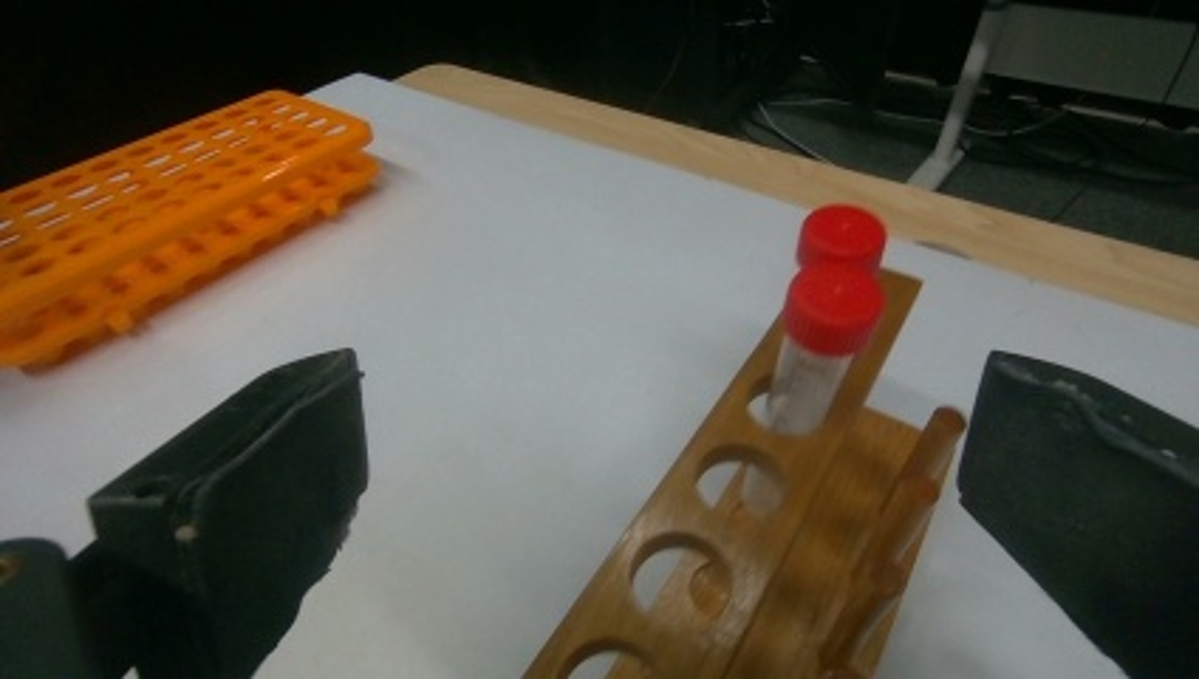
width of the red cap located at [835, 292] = 20mm.
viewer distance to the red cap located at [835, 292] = 136mm.
